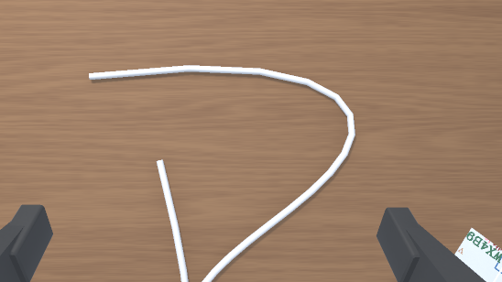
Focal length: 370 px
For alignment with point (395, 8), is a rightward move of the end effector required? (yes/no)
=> Yes
